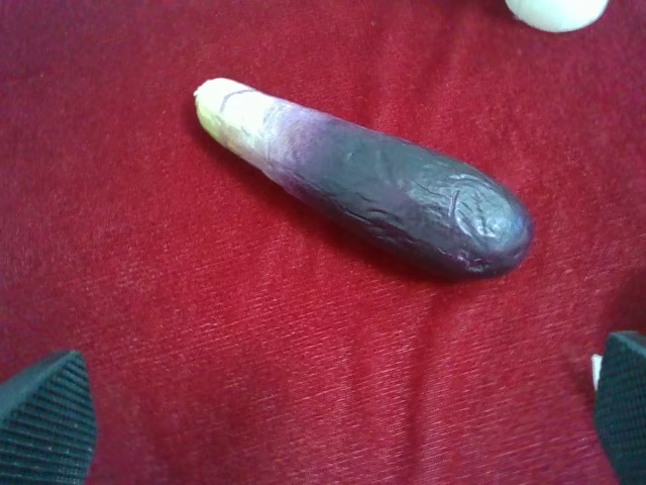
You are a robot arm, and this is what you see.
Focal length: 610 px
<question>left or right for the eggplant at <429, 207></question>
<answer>Right</answer>
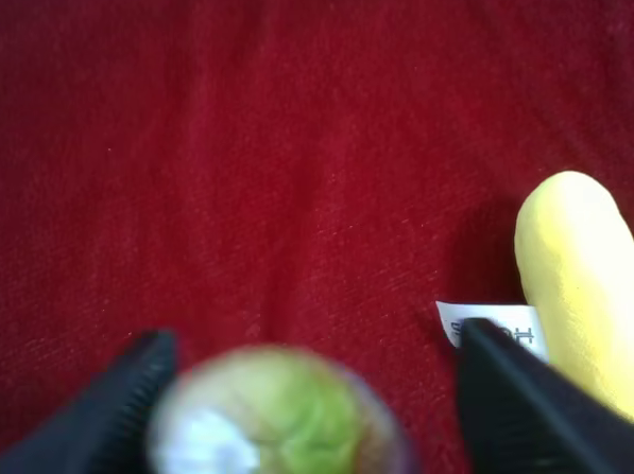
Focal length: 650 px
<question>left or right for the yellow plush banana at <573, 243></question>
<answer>Right</answer>
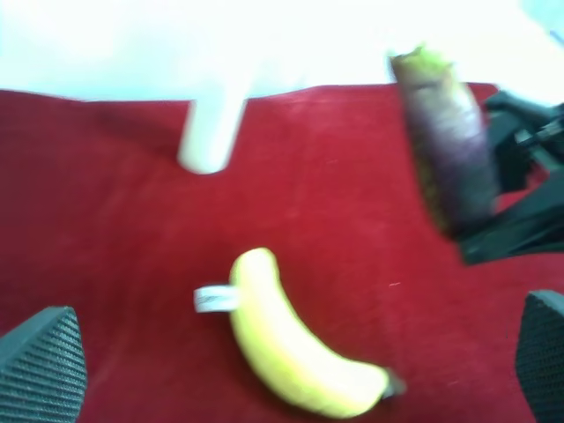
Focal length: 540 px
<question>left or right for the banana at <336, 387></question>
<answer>Right</answer>
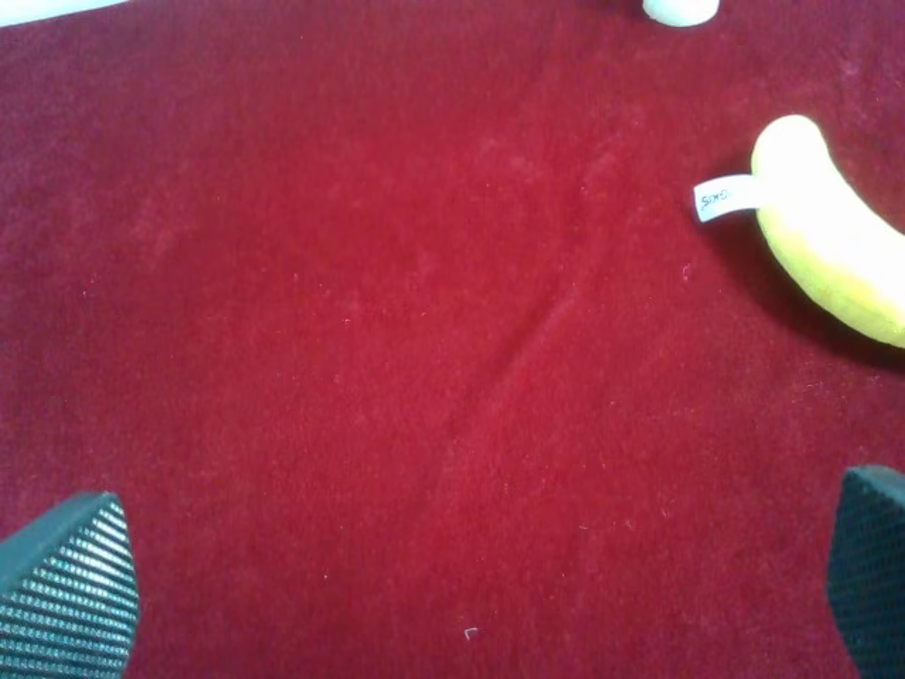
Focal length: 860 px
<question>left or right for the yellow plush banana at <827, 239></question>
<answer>Right</answer>
